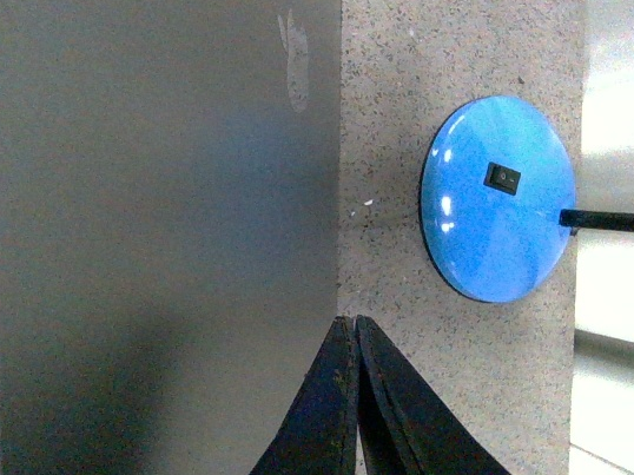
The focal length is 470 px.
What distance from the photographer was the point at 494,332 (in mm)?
336

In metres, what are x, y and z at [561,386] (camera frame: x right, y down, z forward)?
(0.195, 0.119, 0.381)

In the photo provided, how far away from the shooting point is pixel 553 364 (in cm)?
37.4

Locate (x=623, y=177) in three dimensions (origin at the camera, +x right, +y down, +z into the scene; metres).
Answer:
(0.240, -0.047, 0.370)

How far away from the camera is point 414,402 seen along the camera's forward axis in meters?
0.074

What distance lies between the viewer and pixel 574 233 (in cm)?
34.1

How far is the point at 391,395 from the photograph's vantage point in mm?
76

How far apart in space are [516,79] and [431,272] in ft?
0.516

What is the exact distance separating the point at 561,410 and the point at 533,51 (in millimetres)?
281

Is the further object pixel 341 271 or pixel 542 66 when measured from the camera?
pixel 542 66

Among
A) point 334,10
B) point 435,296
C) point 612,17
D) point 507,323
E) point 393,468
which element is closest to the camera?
point 393,468

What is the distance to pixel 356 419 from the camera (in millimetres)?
71

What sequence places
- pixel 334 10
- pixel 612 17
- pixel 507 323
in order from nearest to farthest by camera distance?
pixel 334 10, pixel 507 323, pixel 612 17

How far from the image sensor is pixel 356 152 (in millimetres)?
268

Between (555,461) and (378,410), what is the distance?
1.259 feet

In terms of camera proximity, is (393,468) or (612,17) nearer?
(393,468)

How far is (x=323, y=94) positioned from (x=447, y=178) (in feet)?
0.316

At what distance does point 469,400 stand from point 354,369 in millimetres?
274

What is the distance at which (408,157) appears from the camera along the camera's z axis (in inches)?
11.33

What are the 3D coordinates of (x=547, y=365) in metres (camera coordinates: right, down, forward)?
(0.179, 0.100, 0.370)

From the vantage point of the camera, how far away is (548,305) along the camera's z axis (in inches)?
14.48

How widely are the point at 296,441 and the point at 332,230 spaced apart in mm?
187

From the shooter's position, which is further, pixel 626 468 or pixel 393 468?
pixel 626 468
